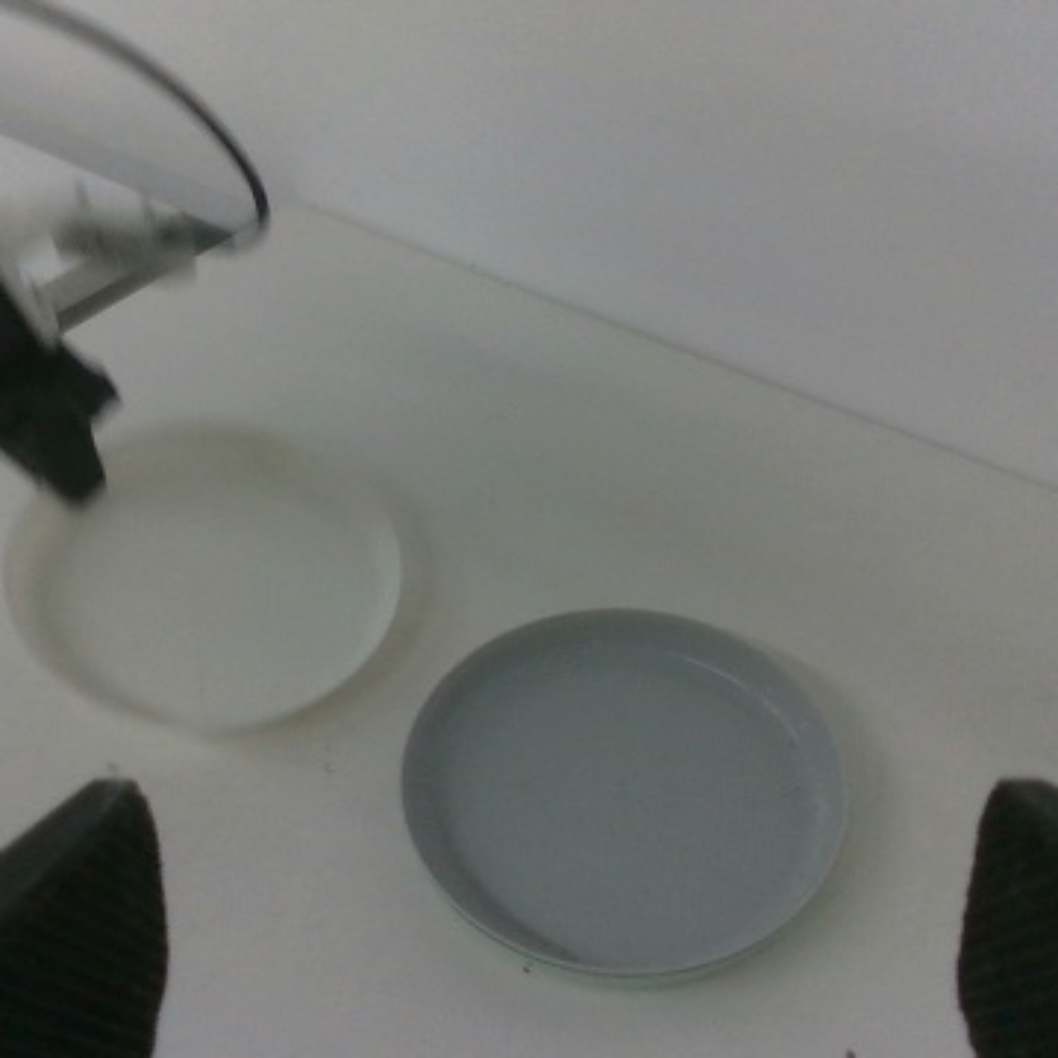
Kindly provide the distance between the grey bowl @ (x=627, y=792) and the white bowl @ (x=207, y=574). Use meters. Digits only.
0.245
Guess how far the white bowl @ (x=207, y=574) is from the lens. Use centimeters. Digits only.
67.3
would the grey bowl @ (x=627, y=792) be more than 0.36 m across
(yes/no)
No.
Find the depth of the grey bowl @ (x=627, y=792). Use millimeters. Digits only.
563
